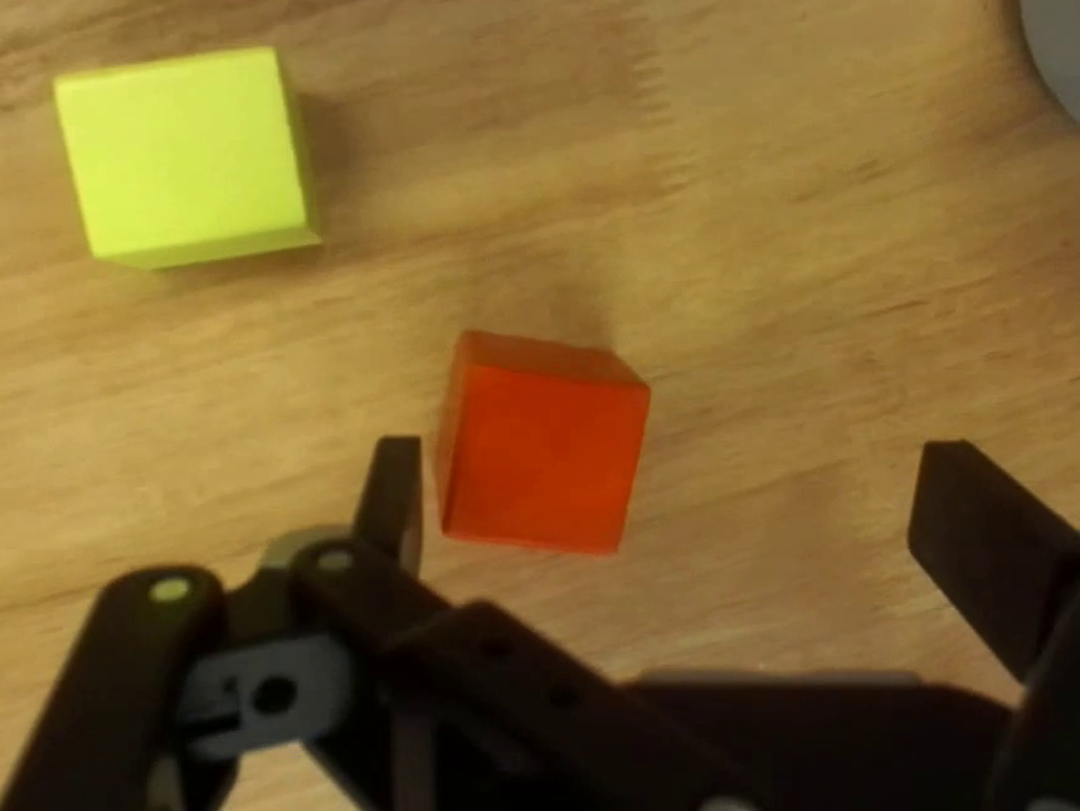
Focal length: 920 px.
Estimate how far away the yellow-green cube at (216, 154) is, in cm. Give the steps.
Real span ≈ 3.5 cm
Edges: (73, 179), (300, 141)
Span in pixels = √((300 − 73)² + (179 − 141)²) = 230 px
Depth = focal length × real span / span in pixels = 920 × 3.5 / 230 = 14.0 cm
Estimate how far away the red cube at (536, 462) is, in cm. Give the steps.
Real span ≈ 3.9 cm
Edges: (524, 546), (555, 342)
Span in pixels = √((555 − 524)² + (546 − 342)²) = 206 px
Depth = focal length × real span / span in pixels = 920 × 3.9 / 206 = 17.4 cm
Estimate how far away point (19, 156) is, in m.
0.17
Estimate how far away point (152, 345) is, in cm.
17.7
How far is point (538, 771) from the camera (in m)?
0.08
